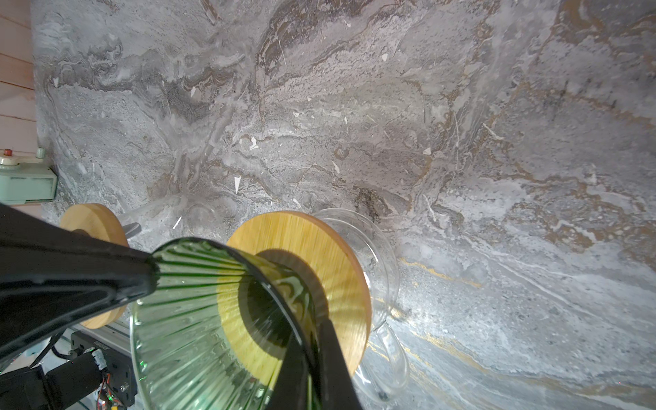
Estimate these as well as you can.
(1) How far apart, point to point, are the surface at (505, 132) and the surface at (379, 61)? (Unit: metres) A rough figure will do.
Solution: 0.11 m
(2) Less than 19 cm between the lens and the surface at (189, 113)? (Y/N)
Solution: N
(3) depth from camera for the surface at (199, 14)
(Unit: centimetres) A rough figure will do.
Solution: 28 cm
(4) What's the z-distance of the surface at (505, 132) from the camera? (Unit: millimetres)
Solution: 181 mm
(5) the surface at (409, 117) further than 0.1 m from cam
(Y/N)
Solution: Y
